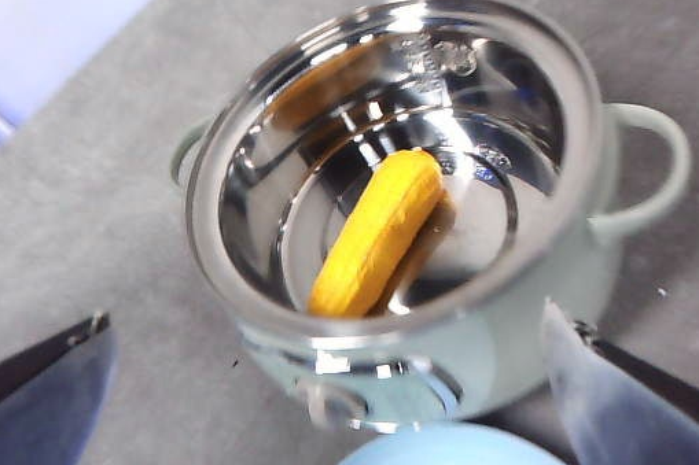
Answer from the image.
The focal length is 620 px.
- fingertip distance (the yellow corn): 235 mm
